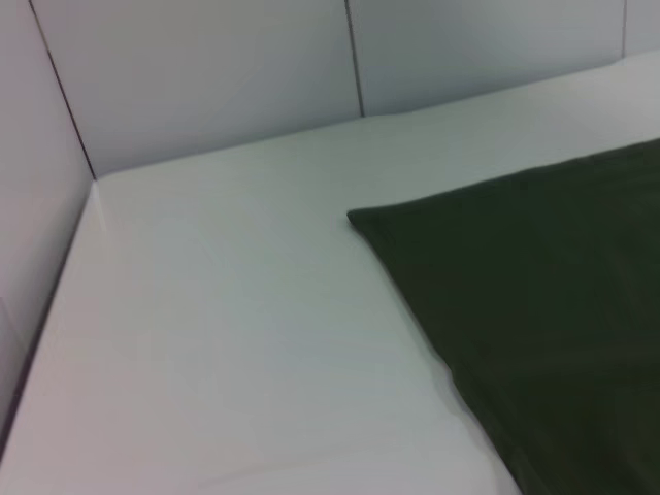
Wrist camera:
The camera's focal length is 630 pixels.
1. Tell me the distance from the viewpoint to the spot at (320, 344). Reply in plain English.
Along the camera's viewing axis, the spot at (320, 344) is 17.7 inches out.
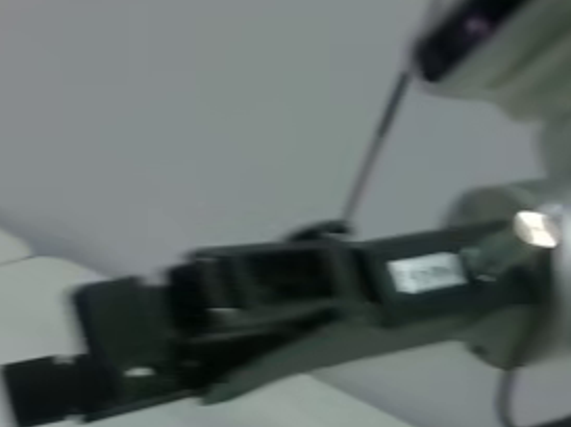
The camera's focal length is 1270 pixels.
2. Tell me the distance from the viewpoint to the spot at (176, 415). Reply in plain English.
Along the camera's viewing axis, the spot at (176, 415) is 26.2 inches out.
